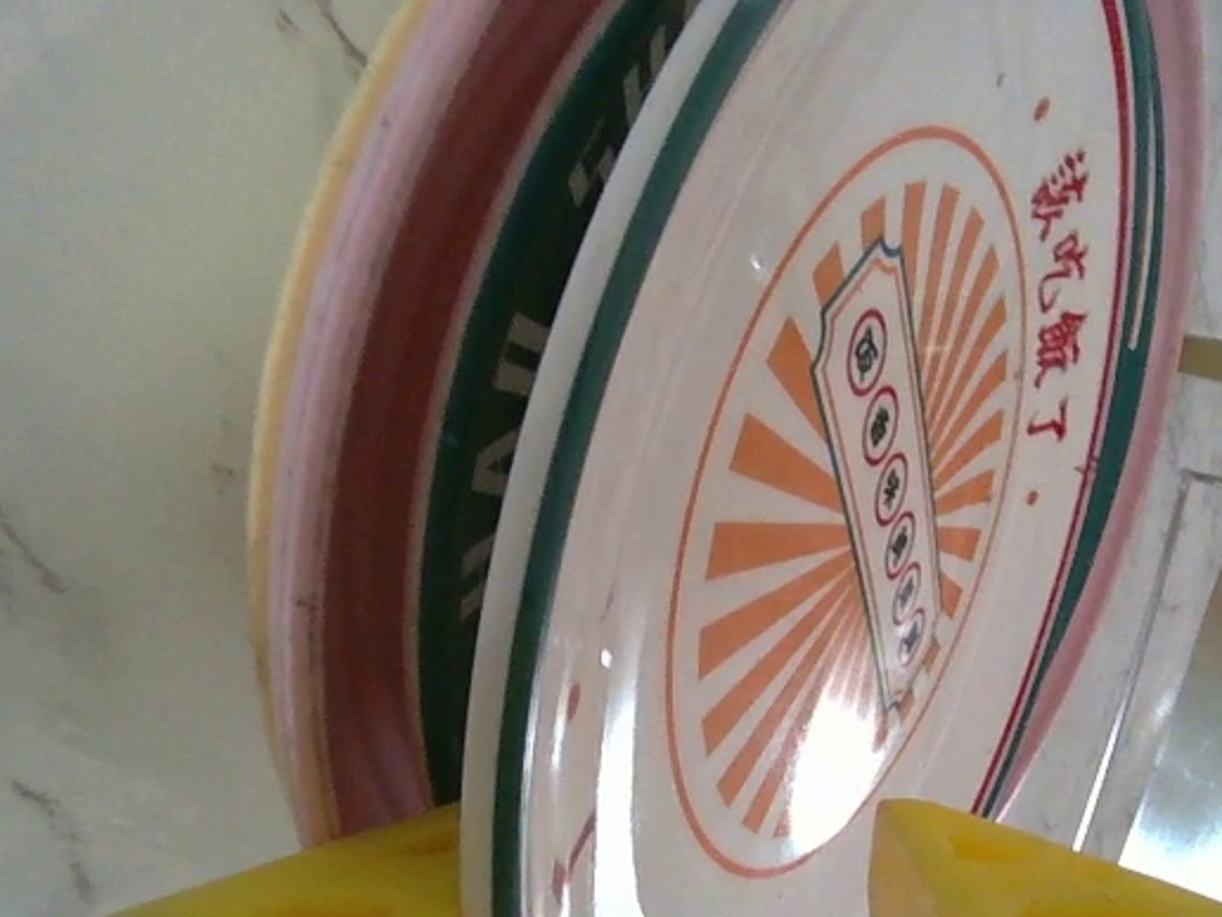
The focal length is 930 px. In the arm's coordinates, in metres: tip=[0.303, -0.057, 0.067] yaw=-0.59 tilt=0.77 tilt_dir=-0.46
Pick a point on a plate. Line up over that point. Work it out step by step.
Plate: at (512, 295)
Going straight down, the gripper lands at: (432, 644)
Gap right in the picture ~ -0.006 m (measured in the arm's xy plane; from this camera angle, the point appears right of the landing spot)
Gap up in the picture ~ 0.054 m
Picture right, in the arm's axes = (cos(yaw), sin(yaw)) = (cos(-0.59), sin(-0.59)) = (0.831, -0.556)
Picture up, in the arm's axes = (-sin(yaw), cos(yaw)) = (0.556, 0.831)
Move = gap right * picture right + gap up * picture up = -0.006 * (0.831, -0.556) + 0.054 * (0.556, 0.831) = (0.025, 0.048) m
Goal = tip + move = (0.303, -0.057) + (0.025, 0.048) = (0.328, -0.009) m
Length of the move = sqrt(0.025**2 + 0.048**2) = 0.054 m
Lined up before the move (within 0.02 m)? 0.054 >= 0.02, so no
